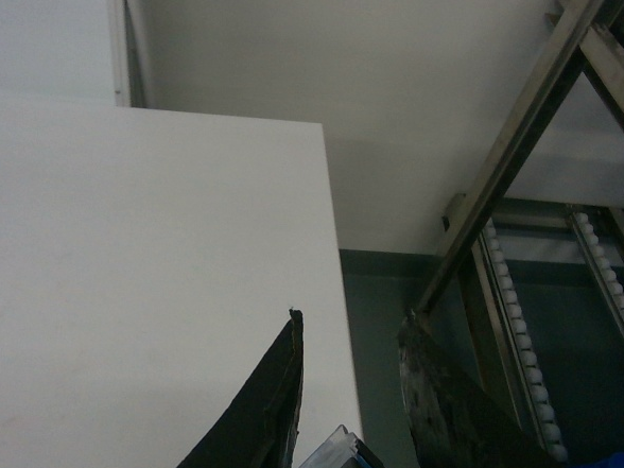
the depth at the metal rack at column 507, row 150? -> The metal rack at column 507, row 150 sits about 0.782 m away.
the depth at the surface at column 107, row 14? -> The surface at column 107, row 14 sits about 0.481 m away.
the depth at the surface at column 324, row 213? -> The surface at column 324, row 213 sits about 0.439 m away.
the depth at the surface at column 183, row 253? -> The surface at column 183, row 253 sits about 0.380 m away.
the depth at the surface at column 106, row 203? -> The surface at column 106, row 203 sits about 0.407 m away.
the depth at the surface at column 513, row 116? -> The surface at column 513, row 116 sits about 0.765 m away.
Which one is deeper in the image, the surface at column 554, row 94 or the surface at column 284, row 213? -> I think the surface at column 554, row 94.
What's the straight distance from the surface at column 107, row 14 over to the surface at column 324, row 213? -> My estimate is 0.335 m.
